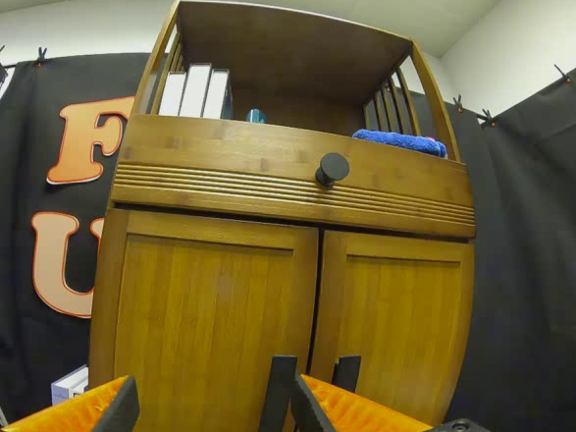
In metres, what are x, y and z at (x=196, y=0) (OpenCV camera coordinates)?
(-0.163, -0.547, 0.520)

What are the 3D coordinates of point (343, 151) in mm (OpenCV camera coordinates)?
(80, -100, 423)

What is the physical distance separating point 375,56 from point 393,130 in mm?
219

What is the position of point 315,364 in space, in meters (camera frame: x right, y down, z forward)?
(0.043, 0.206, 0.350)

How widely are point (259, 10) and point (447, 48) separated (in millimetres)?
1658

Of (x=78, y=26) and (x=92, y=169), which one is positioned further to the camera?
(x=78, y=26)

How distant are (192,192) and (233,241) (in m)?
0.082

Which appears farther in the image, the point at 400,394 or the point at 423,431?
the point at 400,394

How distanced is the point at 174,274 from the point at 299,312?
0.521 ft

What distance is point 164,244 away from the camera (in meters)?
0.342

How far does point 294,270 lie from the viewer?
37.2cm

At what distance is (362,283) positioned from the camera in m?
0.383

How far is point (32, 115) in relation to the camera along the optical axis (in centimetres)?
68.7

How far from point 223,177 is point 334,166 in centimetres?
13.6

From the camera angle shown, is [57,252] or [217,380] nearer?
[217,380]

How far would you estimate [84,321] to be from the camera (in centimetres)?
63.2

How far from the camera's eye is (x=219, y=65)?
28.77 inches

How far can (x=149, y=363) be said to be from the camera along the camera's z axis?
0.305m

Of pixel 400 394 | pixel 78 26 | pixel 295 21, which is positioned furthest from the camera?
pixel 78 26

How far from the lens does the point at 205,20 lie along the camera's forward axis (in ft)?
1.910

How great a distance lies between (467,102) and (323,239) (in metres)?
1.495

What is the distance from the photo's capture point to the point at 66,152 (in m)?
0.679

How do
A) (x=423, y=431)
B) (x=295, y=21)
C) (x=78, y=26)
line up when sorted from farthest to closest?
(x=78, y=26) → (x=295, y=21) → (x=423, y=431)
